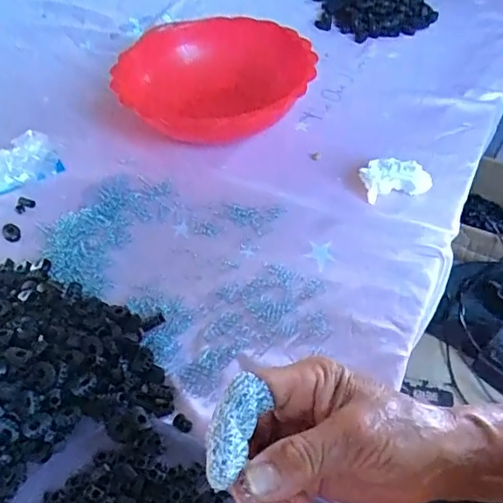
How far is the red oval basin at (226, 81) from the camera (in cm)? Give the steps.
Edges: (110, 72), (316, 72)
True size ~ 26.1 cm
Apparent size = 316 - 110 = 206 px
Focal length ~ 520 px
Distance = focal length * true size / apparent size = 520 * 26.1 / 206 = 65.9 cm
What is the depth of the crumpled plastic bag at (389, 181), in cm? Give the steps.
Edges: (364, 187), (429, 173)
True size ~ 7.2 cm
Apparent size = sqrt((429 - 364)**2 + (187 - 173)**2) = 66 px
Distance = focal length * true size / apparent size = 520 * 7.2 / 66 = 56.7 cm
